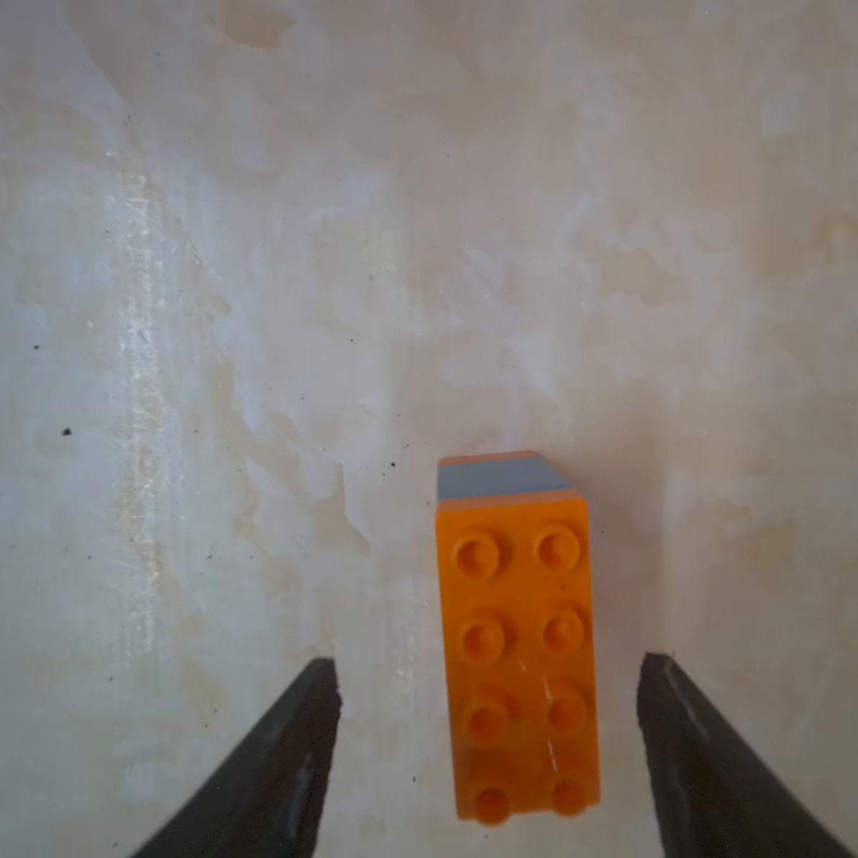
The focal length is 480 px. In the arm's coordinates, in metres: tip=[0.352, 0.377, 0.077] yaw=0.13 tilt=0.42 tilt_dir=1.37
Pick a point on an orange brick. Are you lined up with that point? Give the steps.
Orange brick: at (512, 528)
Going straight down, the gripper lands at: (485, 677)
Offset right in the image ≈ 0.006 m
Offset up in the image ≈ 0.028 m
Image right, in the arm's axes = (cos(yaw), sin(yaw)) = (cos(0.13), sin(0.13)) = (0.992, 0.130)
Image up, in the arm's axes = (-sin(yaw), cos(yaw)) = (-0.130, 0.992)
Move = offset right × image right + offset up × image up = 0.006 × (0.992, 0.130) + 0.028 × (-0.130, 0.992) = (0.002, 0.029) m
Goal = tip + move = (0.352, 0.377) + (0.002, 0.029) = (0.354, 0.406) m
Length of the move = √(0.002² + 0.029²) = 0.029 m
Lined up (within 0.02 m)? 0.029 ≥ 0.02, so no
